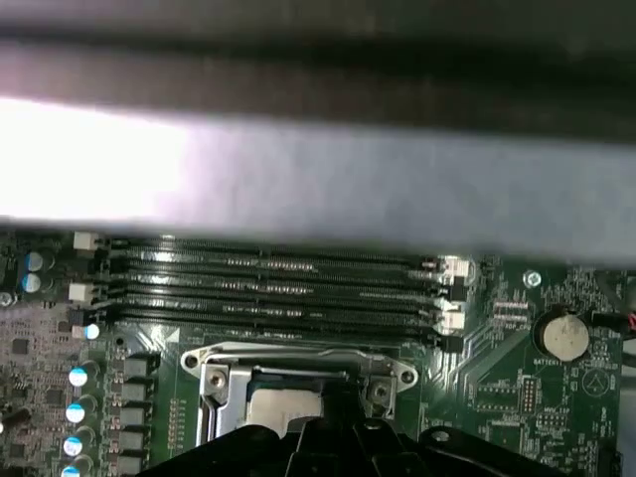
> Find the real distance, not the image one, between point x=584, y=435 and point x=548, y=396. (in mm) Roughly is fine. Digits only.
24
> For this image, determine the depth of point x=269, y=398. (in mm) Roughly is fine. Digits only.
164
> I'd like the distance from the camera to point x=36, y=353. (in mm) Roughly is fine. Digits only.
171
